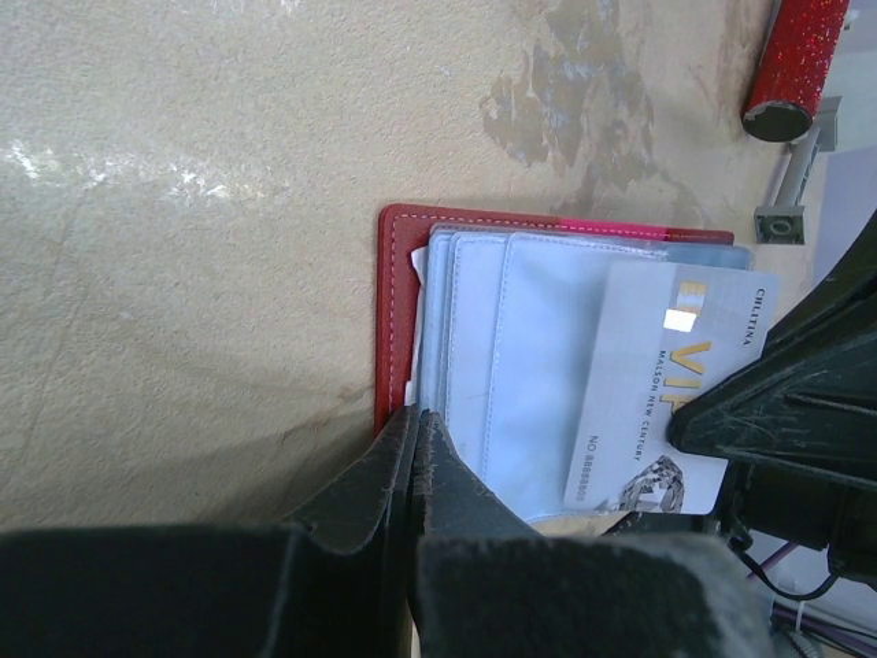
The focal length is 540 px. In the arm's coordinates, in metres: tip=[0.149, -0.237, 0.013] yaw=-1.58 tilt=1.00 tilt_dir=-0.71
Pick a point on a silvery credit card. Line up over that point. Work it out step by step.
Silvery credit card: pixel (680, 325)
Where the gripper would land: (402, 416)
Error right in the image: about 0.065 m
Error up in the image: about 0.026 m
Image right, in the arm's axes = (cos(yaw), sin(yaw)) = (cos(-1.58), sin(-1.58)) = (-0.009, -1.000)
Image up, in the arm's axes = (-sin(yaw), cos(yaw)) = (1.000, -0.009)
Move = error right * image right + error up * image up = 0.065 * (-0.009, -1.000) + 0.026 * (1.000, -0.009) = (0.025, -0.065) m
Goal = tip + move = (0.149, -0.237) + (0.025, -0.065) = (0.174, -0.302) m
Length of the move = sqrt(0.025^2 + (-0.065)^2) = 0.070 m
Lined up before the move (within 0.02 m)? 0.070 >= 0.02, so no
